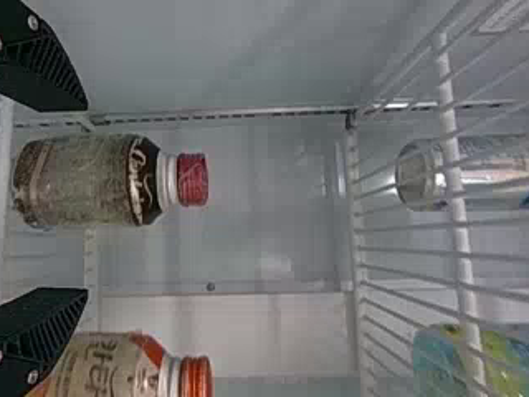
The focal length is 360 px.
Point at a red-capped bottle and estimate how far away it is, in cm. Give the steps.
Position in the image: (93, 179)
Edges: (13, 182), (207, 178)
Span in pixels = √((207 - 13)² + (182 - 178)²) = 194 px
Physical span ≈ 12.8 cm
Depth = focal length · physical span / span in pixels = 360 · 12.8 / 194 = 23.8 cm
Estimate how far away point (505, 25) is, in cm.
23.7
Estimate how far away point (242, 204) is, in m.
0.40
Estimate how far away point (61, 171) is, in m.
0.23
